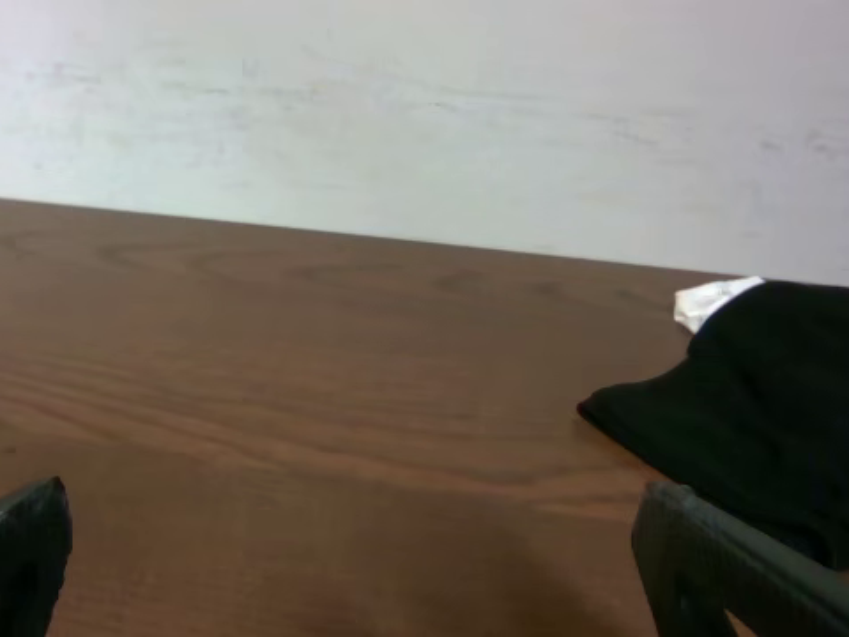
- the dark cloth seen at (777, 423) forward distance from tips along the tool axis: 22.2 centimeters.
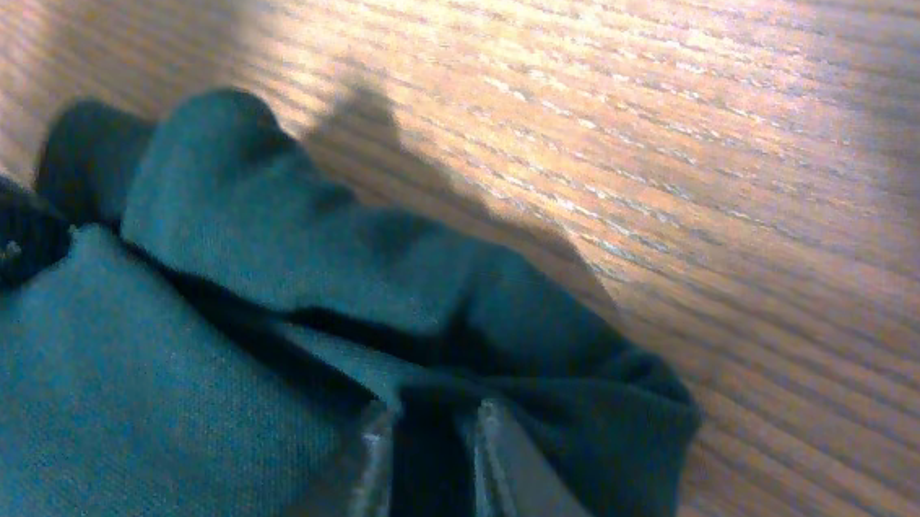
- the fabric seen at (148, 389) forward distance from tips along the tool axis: 1.4 centimeters.
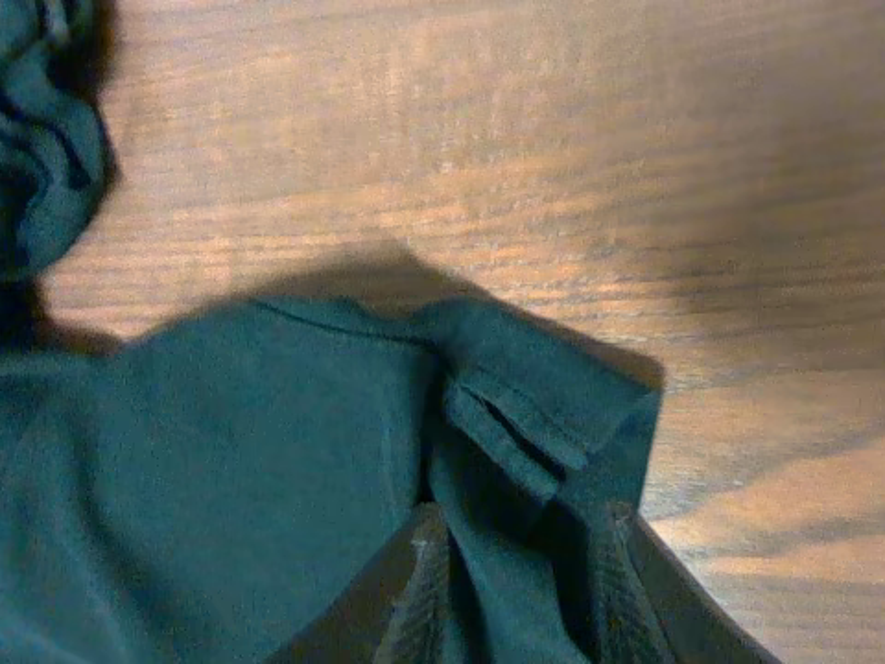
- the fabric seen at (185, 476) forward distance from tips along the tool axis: 10.1 centimeters.
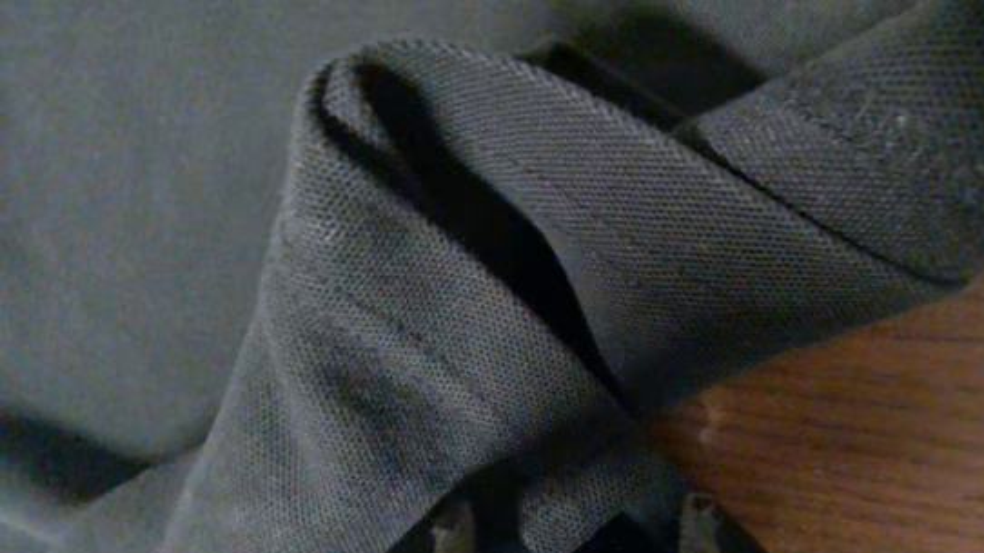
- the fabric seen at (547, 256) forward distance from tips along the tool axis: 1.9 centimeters.
